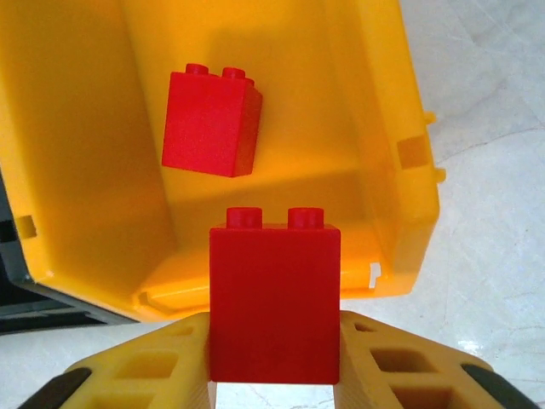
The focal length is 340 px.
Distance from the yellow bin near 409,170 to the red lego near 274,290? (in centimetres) Looks like 4.3 centimetres.
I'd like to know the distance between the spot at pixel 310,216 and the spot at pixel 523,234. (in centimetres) Estimated: 12.5 centimetres.
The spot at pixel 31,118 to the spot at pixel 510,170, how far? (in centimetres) About 18.7 centimetres, straight-line.
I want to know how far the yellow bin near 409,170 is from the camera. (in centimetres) Roughly 8.1 centimetres.
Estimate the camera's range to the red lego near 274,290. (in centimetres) The camera is 7.9 centimetres from the red lego near 274,290.
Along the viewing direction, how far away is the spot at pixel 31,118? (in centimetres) I'd say 10.6 centimetres.
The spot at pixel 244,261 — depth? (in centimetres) Roughly 7.9 centimetres from the viewpoint.
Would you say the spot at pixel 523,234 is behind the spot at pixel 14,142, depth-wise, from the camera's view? Yes.
